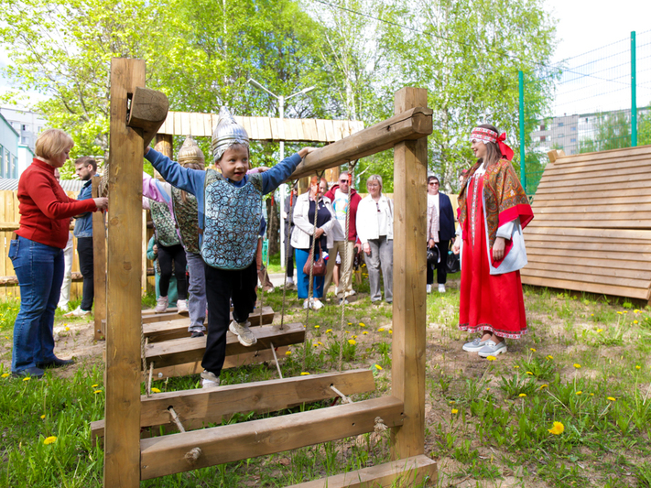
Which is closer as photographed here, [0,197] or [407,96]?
[407,96]

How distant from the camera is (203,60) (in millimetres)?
19883

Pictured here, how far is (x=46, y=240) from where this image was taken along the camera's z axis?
3633 mm

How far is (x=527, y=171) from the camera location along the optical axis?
9.56m

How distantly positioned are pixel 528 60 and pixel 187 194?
84.1 feet

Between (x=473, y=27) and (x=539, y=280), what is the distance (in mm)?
21761

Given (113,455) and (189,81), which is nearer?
(113,455)

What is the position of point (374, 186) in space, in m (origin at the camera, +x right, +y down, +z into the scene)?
(0.72, -0.85, 6.71)

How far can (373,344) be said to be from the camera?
4.33 m

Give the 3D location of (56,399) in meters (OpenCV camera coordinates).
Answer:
(-1.76, 1.02, 2.99)

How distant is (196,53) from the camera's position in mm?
19118

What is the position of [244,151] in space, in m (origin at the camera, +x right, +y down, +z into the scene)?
(-0.52, -0.59, 2.89)

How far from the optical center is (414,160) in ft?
7.02

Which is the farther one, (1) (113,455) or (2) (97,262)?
(2) (97,262)

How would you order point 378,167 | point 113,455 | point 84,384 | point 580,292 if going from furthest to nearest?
point 378,167, point 580,292, point 84,384, point 113,455

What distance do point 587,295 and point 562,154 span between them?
281cm

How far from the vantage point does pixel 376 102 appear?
23607 millimetres

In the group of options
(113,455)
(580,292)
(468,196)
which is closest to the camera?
(113,455)

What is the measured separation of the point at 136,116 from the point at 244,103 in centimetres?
2228

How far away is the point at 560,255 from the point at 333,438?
5.87 metres

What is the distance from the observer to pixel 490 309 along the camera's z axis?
13.2ft

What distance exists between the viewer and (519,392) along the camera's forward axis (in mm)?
3022

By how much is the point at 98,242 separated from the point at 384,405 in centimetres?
368
